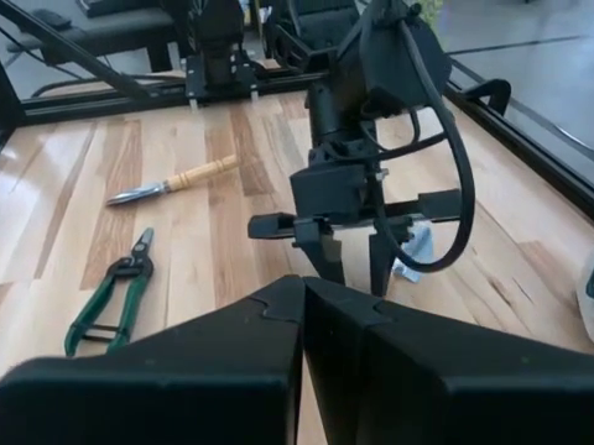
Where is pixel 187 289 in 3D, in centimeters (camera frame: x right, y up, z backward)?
(-10.6, -6.5, -38.0)

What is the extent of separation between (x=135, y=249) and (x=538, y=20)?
418.1 cm

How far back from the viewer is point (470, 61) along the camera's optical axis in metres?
2.94

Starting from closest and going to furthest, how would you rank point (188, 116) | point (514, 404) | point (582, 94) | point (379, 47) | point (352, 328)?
point (514, 404), point (352, 328), point (379, 47), point (188, 116), point (582, 94)

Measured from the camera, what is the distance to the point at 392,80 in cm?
27.0

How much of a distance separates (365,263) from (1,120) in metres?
0.63

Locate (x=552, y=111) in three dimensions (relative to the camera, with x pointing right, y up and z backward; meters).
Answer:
(1.425, 0.621, -2.368)

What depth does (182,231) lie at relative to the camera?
1.455 feet

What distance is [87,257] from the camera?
1.353 feet

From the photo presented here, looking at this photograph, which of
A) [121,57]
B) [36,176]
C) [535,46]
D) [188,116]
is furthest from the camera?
[535,46]

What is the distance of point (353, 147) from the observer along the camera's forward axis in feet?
1.03

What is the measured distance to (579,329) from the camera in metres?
0.35

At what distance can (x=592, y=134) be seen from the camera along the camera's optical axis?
2.18 metres

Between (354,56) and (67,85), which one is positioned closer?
(354,56)

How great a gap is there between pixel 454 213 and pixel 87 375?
12.17 inches

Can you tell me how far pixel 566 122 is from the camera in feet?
7.46

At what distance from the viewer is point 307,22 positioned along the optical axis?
33.4 centimetres

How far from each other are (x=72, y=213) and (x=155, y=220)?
111 mm

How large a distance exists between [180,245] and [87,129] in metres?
0.35

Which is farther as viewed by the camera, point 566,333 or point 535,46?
point 535,46

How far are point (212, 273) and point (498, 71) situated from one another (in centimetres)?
299.2

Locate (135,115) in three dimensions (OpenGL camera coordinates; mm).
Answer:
(-276, 183, -667)

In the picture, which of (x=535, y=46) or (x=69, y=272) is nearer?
(x=69, y=272)
